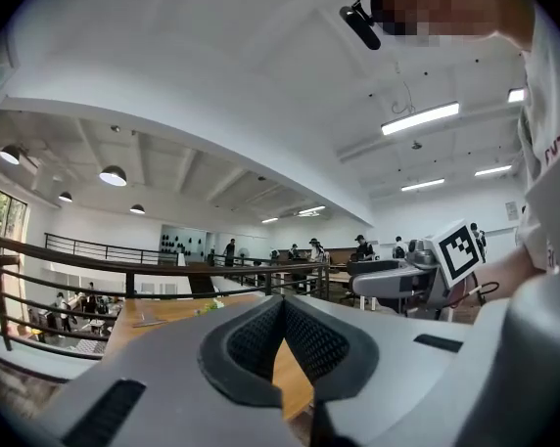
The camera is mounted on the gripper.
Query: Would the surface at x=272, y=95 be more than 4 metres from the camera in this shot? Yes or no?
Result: No.
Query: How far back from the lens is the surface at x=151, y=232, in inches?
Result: Around 192 inches.
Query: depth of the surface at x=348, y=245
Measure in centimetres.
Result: It's about 533 centimetres away.
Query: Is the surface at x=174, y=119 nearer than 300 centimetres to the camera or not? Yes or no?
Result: Yes.
